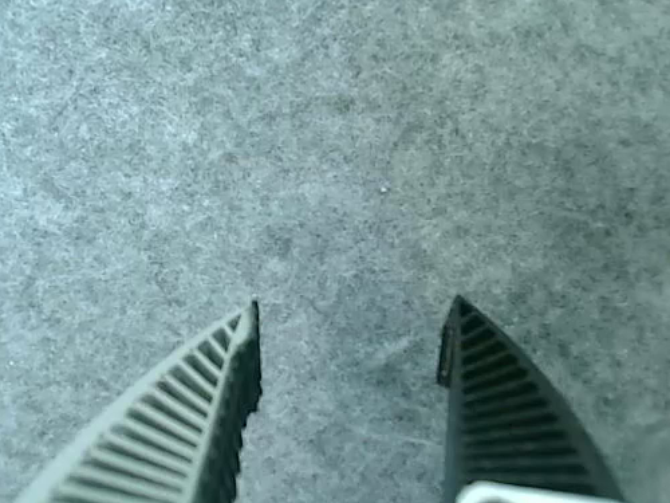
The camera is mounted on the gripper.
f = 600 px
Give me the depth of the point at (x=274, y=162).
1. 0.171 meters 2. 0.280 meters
1

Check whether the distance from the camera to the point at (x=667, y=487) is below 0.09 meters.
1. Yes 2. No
2

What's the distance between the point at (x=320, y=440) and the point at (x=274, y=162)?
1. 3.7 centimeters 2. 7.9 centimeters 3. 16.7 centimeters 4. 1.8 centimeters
2

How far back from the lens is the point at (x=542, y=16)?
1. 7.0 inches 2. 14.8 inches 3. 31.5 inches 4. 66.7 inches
1

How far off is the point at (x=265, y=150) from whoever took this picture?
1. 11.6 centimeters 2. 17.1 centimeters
2

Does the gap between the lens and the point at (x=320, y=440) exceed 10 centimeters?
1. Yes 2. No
1

